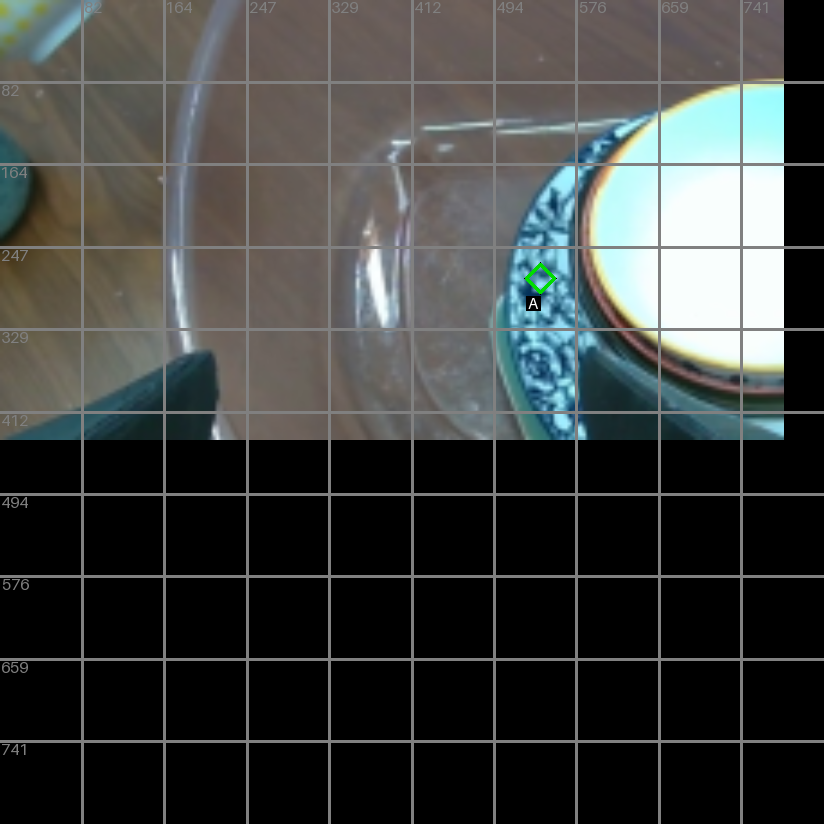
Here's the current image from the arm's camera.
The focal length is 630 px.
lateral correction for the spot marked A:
right
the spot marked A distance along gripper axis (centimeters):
11.9
